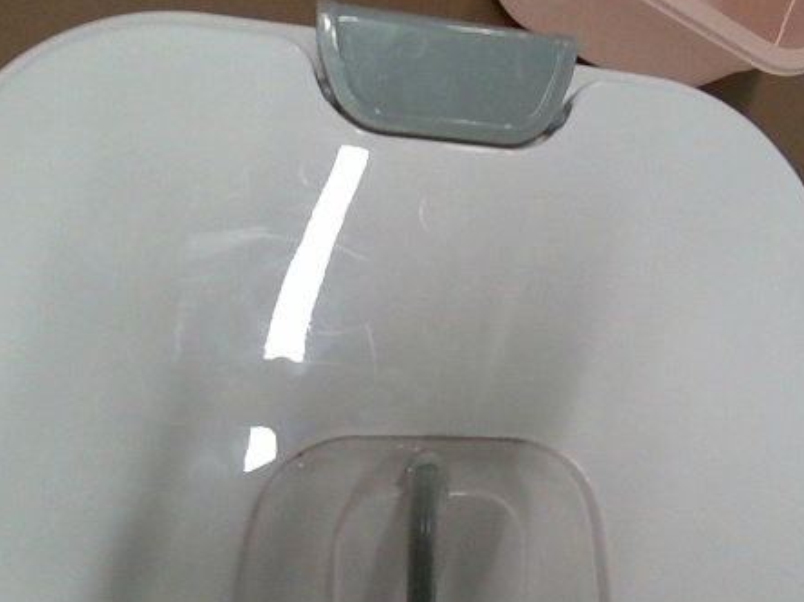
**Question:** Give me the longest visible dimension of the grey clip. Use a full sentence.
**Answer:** Measured along its longest side, the grey clip is about 6cm.

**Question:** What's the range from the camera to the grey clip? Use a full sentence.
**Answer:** In camera coordinates, the grey clip has a depth of 16cm.

